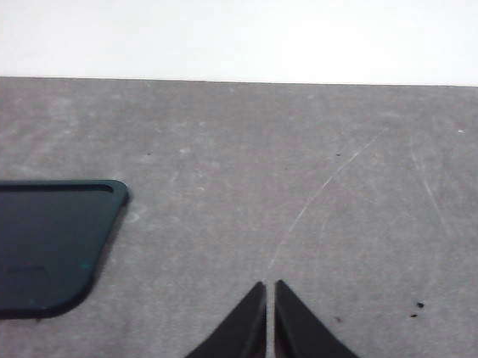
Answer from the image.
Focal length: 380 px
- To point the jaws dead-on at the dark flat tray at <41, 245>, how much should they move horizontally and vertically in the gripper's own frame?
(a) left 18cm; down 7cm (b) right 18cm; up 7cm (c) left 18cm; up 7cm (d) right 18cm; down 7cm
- a
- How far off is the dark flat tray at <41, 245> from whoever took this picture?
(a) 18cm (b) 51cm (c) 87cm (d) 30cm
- d
